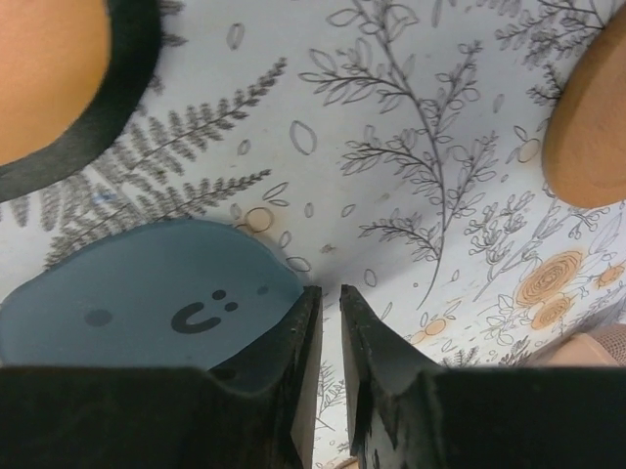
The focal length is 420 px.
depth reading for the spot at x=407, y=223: 0.143 m
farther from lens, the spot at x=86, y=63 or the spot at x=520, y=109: The spot at x=520, y=109
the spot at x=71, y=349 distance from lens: 0.125 m
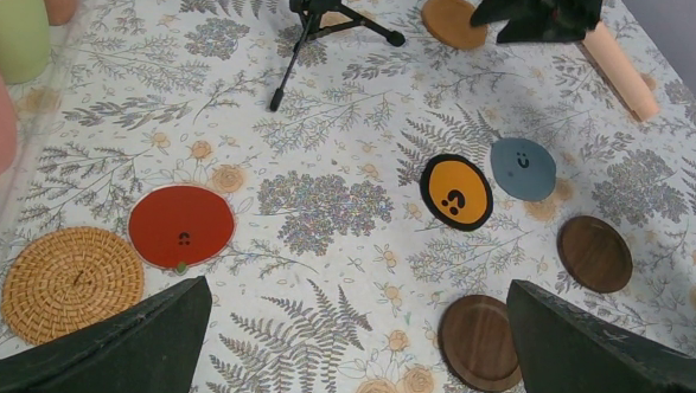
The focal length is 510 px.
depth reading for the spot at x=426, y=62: 0.622 m
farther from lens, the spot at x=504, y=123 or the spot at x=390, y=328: The spot at x=504, y=123
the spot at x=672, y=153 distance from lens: 0.661 m
